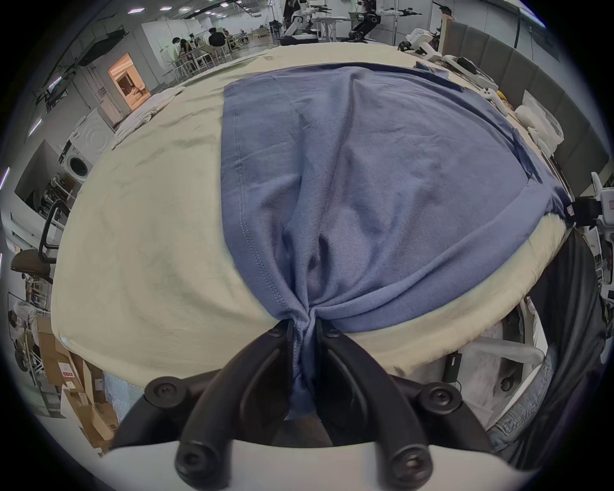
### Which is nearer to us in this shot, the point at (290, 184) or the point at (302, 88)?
point at (290, 184)

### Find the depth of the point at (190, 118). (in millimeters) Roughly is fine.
221

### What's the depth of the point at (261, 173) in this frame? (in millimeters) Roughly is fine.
153

